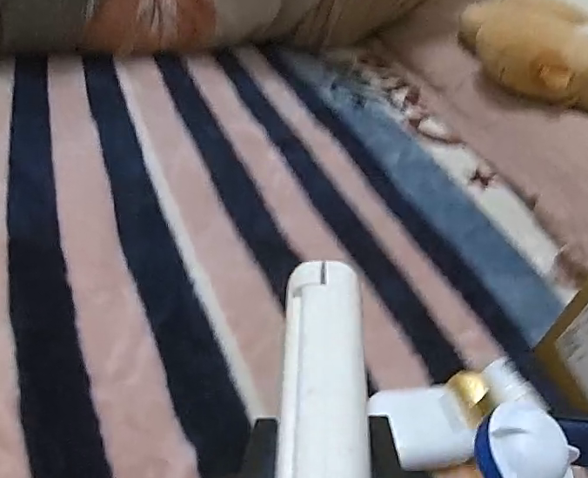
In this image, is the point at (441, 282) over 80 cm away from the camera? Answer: nope
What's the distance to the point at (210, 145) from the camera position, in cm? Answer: 39.9 cm.
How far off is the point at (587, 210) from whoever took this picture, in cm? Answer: About 40.3 cm.
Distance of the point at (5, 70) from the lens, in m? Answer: Roughly 0.418 m from the viewpoint.
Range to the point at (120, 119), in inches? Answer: 15.7 in or so.
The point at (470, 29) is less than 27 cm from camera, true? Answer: nope
